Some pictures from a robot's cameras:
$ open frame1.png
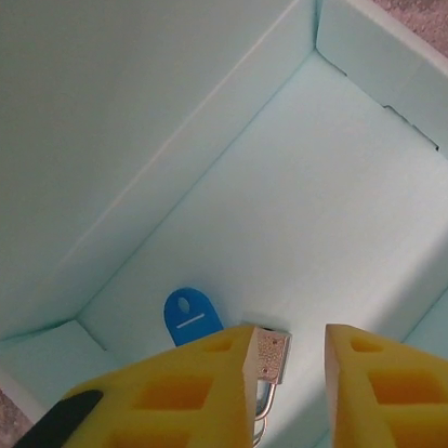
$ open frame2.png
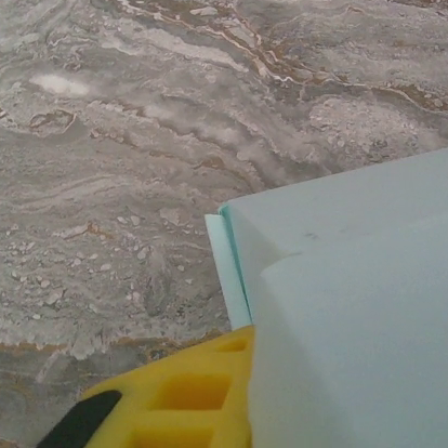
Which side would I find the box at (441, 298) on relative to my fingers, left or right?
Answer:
Right
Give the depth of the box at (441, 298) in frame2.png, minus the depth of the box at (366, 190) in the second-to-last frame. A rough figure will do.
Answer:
-0.10 metres
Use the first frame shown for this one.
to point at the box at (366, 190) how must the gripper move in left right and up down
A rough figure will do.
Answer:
Right: 0.03 metres, up: 0.00 metres
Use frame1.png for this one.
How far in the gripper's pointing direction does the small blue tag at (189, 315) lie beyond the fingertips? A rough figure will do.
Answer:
0.05 metres
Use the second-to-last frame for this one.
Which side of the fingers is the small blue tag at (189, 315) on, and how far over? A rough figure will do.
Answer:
Left: 0.04 metres
